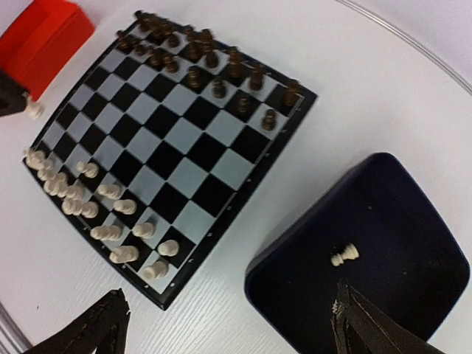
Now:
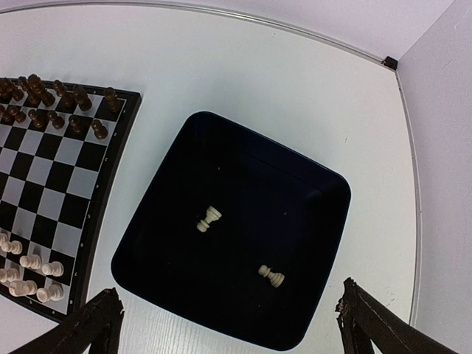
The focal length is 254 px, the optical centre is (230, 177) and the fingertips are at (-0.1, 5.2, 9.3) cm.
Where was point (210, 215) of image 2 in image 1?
[348, 252]
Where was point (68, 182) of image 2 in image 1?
[215, 162]
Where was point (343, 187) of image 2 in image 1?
[462, 272]
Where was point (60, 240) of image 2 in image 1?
[185, 220]
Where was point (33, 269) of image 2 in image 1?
[143, 238]
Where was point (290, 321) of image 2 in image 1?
out of view
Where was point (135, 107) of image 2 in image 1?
[309, 108]
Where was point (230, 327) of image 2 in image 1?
out of view
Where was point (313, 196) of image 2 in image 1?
[432, 265]
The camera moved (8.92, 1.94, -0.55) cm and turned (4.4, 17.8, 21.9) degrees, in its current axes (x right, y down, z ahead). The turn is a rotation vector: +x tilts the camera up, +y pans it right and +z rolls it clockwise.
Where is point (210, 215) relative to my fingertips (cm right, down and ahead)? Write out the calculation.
Match in image 1: (348, 252)
Lens distortion: too large to triangulate
Estimated depth ≈ 25.7 cm
Right of the camera ≈ -2.1 cm
Down from the camera ≈ 4.0 cm
Offset = (right, down, depth) - fingertips = (-2.1, 4.0, 25.7) - (-0.1, 5.2, 9.3) = (-2.0, -1.2, 16.4) cm
Would closing now pinch that exact spot? no
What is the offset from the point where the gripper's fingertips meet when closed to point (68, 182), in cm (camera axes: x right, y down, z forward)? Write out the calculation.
Match in image 1: (215, 162)
Lens distortion: too large to triangulate
Estimated depth ≈ 24.2 cm
Right of the camera ≈ -18.0 cm
Down from the camera ≈ 0.6 cm
Offset = (right, down, depth) - fingertips = (-18.0, 0.6, 24.2) - (-0.1, 5.2, 9.3) = (-17.9, -4.6, 14.9) cm
Would closing now pinch that exact spot? no
